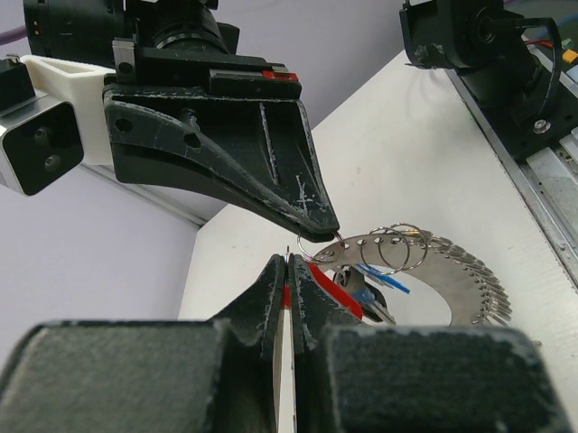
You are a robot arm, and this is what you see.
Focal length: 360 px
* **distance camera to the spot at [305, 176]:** 18.3cm
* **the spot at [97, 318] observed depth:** 71.2cm
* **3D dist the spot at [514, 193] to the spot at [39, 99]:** 37.8cm
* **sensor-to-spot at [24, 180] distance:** 17.5cm
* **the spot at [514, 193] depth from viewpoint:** 33.7cm
